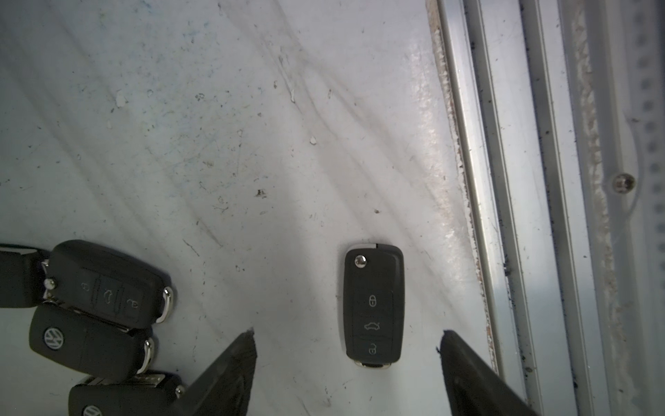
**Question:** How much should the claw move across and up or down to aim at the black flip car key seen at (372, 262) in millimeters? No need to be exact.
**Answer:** right 16 millimeters and up 10 millimeters

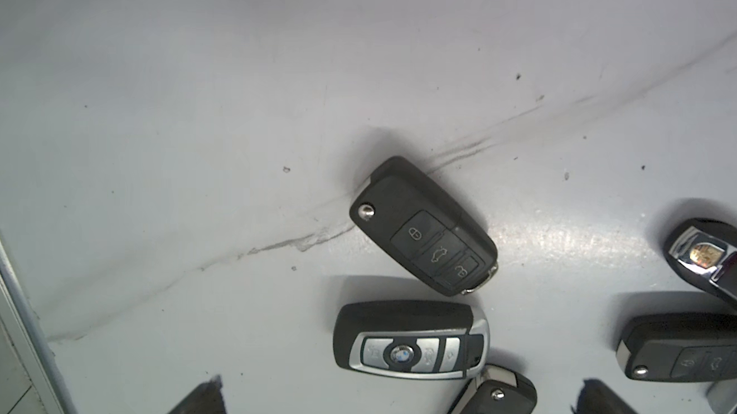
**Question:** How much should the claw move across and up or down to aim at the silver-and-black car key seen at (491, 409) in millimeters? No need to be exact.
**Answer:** right 53 millimeters and down 98 millimeters

